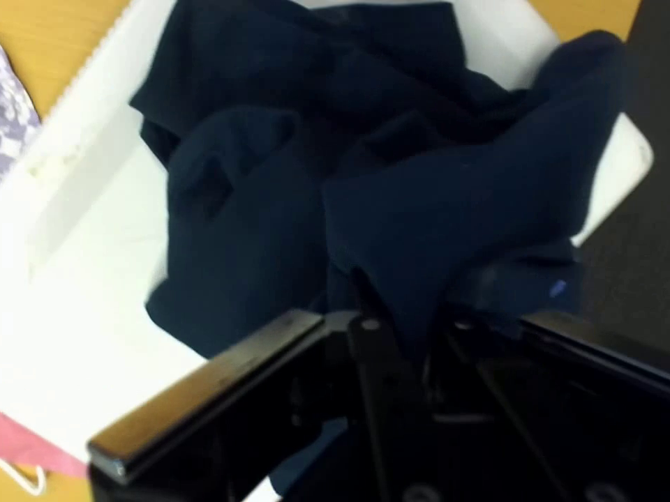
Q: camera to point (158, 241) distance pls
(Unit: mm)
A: around 280 millimetres
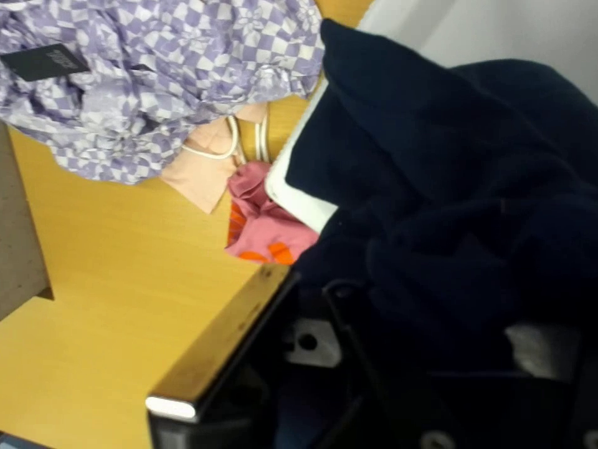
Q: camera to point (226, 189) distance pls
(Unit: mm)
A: around 587 millimetres
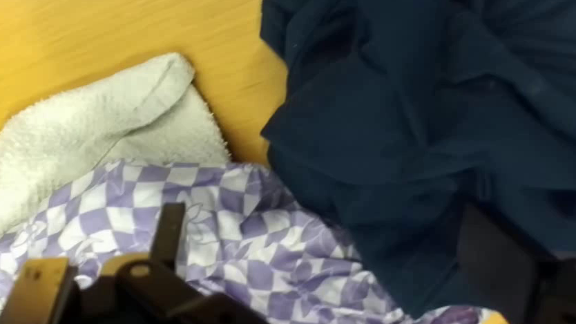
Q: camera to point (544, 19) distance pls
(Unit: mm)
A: around 250 millimetres
